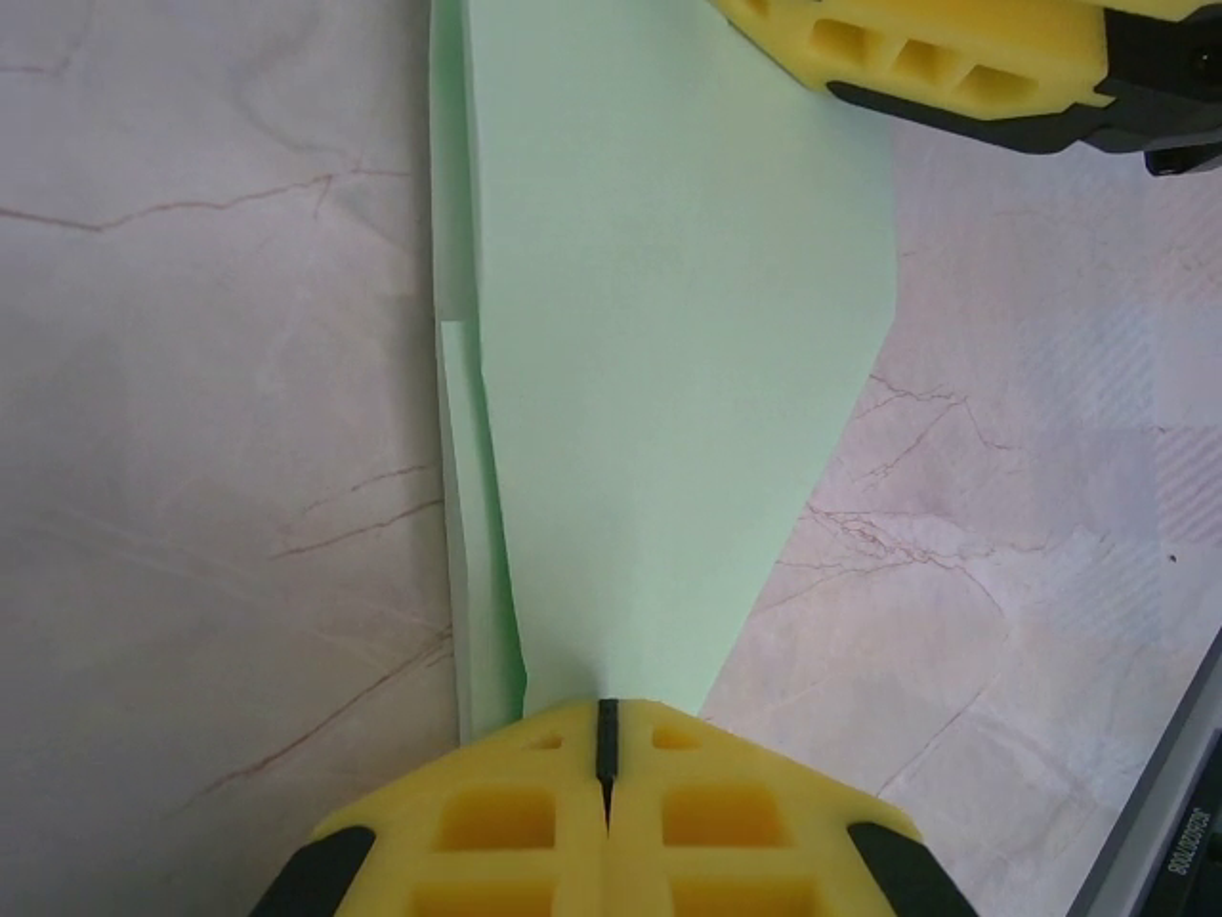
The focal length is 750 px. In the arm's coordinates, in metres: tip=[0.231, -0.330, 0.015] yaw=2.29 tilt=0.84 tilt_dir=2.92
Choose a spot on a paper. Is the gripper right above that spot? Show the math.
Paper: pixel (669, 344)
Going straight down, the gripper lands at: (583, 735)
Gap right in the picture ≈ 0.013 m
Gap up in the picture ≈ 0.051 m
Picture right, in the arm's axes = (cos(yaw), sin(yaw)) = (cos(2.29), sin(2.29)) = (-0.659, 0.752)
Picture up, in the arm's axes = (-sin(yaw), cos(yaw)) = (-0.752, -0.659)
Move = gap right × picture right + gap up × picture up = 0.013 × (-0.659, 0.752) + 0.051 × (-0.752, -0.659) = (-0.047, -0.024) m
Target = tip + move = (0.231, -0.330) + (-0.047, -0.024) = (0.184, -0.354) m
Length of the move = √((-0.047)² + (-0.024)²) = 0.053 m
Lined up (within 0.02 m)? 0.053 ≥ 0.02, so no
